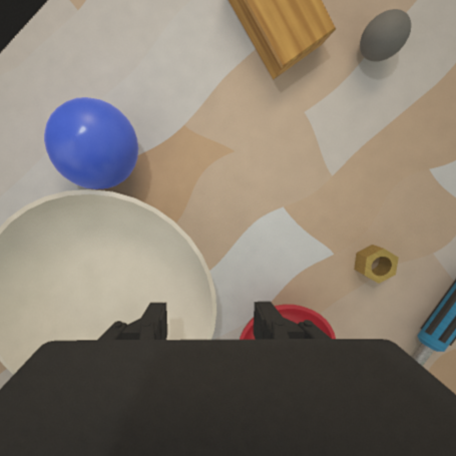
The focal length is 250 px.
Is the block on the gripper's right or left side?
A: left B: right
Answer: B
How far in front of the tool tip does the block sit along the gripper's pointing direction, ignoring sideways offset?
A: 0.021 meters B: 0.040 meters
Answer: B
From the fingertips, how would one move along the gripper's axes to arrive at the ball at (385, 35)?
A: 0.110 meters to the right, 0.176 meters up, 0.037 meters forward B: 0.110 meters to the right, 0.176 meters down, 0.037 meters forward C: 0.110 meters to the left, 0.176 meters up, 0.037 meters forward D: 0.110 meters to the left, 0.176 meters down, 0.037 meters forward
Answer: A
